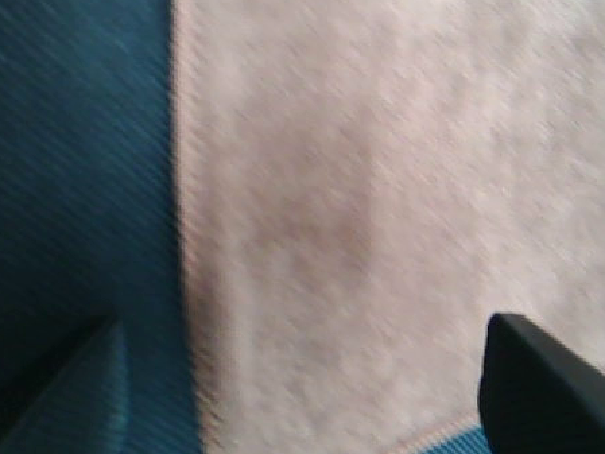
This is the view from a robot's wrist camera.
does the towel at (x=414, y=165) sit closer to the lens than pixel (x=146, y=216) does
No
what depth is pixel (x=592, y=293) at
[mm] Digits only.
226
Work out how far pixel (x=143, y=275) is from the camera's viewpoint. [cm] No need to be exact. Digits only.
13
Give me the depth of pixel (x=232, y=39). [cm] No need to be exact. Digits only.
13
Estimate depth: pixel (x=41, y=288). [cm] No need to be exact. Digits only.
11
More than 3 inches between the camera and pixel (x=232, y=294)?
Yes
